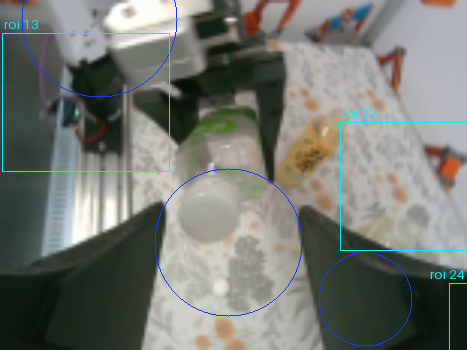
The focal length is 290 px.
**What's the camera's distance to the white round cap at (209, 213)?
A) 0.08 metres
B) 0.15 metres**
B

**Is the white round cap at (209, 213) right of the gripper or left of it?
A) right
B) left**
B

